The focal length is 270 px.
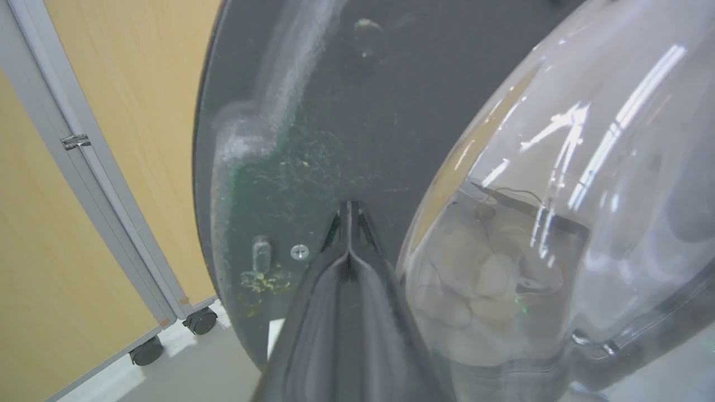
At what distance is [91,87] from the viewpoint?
1.247 feet

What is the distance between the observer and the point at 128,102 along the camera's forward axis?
40.6cm

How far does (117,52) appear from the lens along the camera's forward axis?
37.7cm

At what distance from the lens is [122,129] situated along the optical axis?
414 millimetres

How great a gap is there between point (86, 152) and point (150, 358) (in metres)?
0.496

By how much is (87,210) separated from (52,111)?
0.513 feet

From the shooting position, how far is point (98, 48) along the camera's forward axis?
0.366 metres

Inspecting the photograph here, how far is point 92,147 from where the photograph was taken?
401 mm

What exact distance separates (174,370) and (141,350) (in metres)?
0.085

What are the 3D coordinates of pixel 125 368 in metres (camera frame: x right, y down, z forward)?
(-0.528, 0.399, 0.598)

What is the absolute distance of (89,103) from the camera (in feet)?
1.259

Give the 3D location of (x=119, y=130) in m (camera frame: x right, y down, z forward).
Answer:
(-0.366, -0.102, 0.412)

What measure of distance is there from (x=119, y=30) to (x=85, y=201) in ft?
0.876

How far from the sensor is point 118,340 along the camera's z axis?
0.533 m

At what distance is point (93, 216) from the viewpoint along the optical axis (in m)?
0.428

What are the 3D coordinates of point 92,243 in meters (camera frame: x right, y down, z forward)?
(-0.441, 0.081, 0.441)
